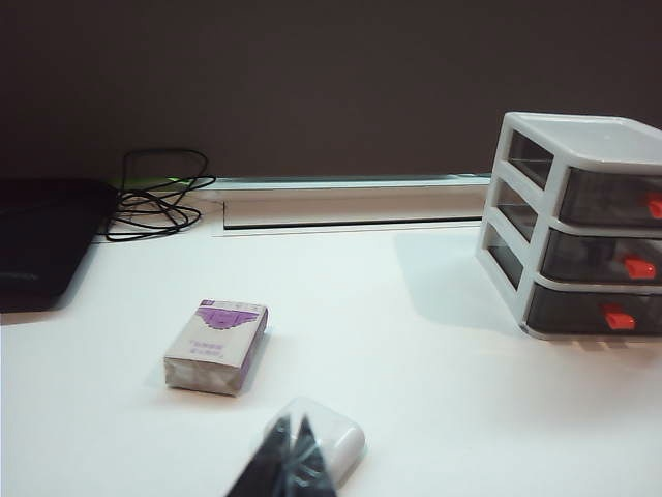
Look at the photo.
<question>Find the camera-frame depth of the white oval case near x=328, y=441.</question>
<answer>Around 27.5 cm</answer>
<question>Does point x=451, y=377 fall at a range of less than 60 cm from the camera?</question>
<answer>Yes</answer>
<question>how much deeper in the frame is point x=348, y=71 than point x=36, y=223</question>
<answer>Around 12.4 cm</answer>
